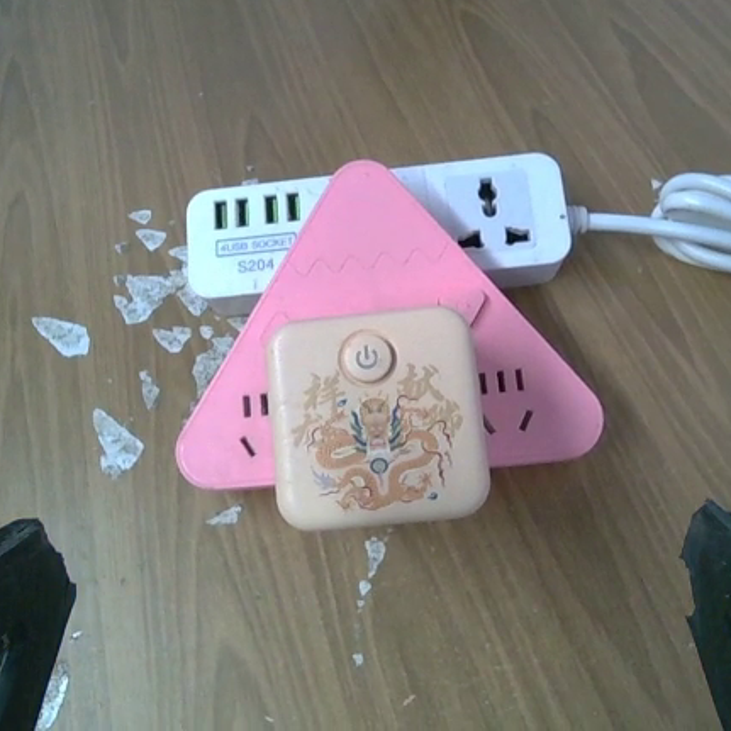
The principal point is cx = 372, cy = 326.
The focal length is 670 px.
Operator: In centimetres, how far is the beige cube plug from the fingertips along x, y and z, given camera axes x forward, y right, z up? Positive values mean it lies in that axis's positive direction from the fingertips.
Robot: (7.7, 0.1, 0.3)
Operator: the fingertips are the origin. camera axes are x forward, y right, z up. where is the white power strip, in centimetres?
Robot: (17.8, 5.2, 8.3)
